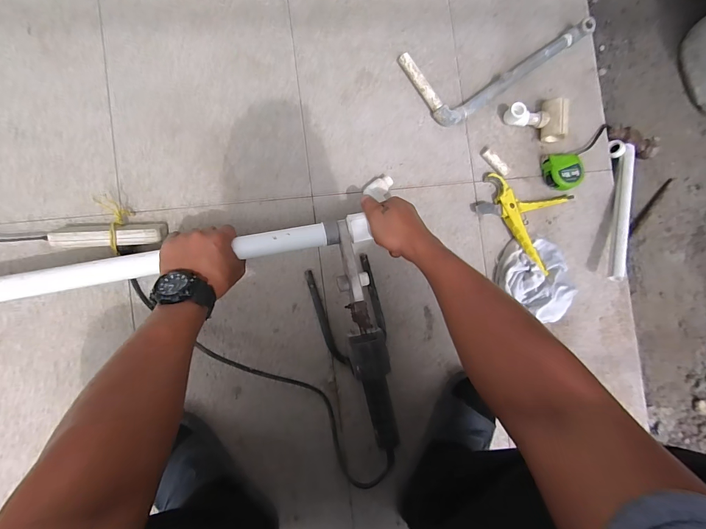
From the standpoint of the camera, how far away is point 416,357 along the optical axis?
625mm

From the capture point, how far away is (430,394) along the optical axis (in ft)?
2.031

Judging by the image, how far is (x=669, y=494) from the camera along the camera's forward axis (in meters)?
0.204

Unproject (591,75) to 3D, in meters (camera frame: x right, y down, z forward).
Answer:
(0.508, -0.403, 0.735)

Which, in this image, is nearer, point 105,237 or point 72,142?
point 105,237

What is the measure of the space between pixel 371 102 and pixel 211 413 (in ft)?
1.990

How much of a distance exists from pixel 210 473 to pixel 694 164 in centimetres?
120.5

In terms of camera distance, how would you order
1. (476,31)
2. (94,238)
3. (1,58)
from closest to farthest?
(94,238), (1,58), (476,31)

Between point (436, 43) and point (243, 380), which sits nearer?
point (243, 380)

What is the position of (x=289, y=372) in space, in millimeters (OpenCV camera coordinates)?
(-108, 182, 585)

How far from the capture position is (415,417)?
0.612 metres

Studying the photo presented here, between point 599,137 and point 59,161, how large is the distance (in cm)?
99.9

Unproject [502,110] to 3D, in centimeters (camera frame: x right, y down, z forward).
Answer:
(29.3, -30.2, 67.9)

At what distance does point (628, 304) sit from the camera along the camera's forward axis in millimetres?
711

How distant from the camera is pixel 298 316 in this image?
0.590 metres

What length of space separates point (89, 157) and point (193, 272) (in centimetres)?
31.3

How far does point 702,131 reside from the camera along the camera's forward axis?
83.6 centimetres

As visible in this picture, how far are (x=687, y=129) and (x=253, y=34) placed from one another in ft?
3.299

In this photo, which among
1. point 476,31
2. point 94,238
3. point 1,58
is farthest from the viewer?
point 476,31

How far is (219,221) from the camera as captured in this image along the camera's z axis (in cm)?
57.4

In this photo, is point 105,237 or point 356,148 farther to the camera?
point 356,148

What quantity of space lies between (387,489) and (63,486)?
527 millimetres

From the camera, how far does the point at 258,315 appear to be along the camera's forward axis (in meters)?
0.583
